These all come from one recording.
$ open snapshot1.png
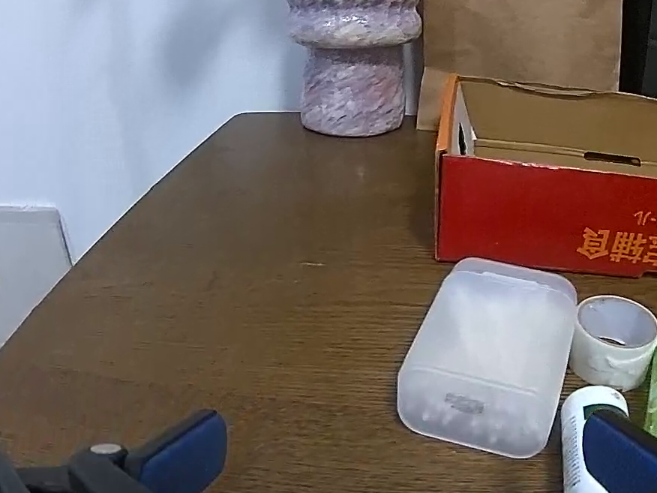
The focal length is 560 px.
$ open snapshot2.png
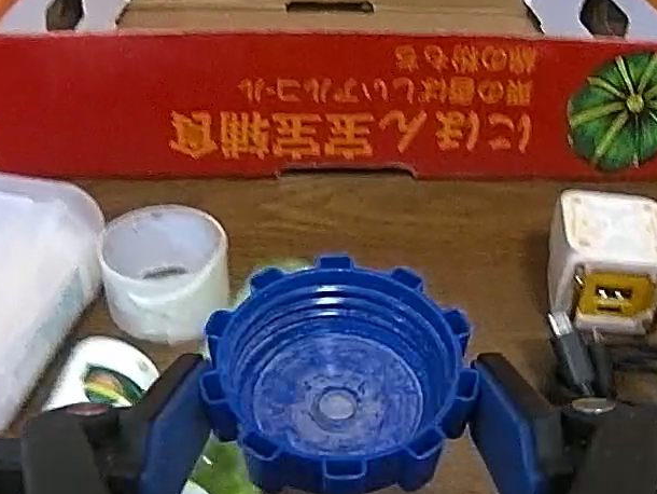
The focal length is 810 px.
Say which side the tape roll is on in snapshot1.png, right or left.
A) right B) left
A) right
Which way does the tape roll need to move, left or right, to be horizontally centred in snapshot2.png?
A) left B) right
B) right
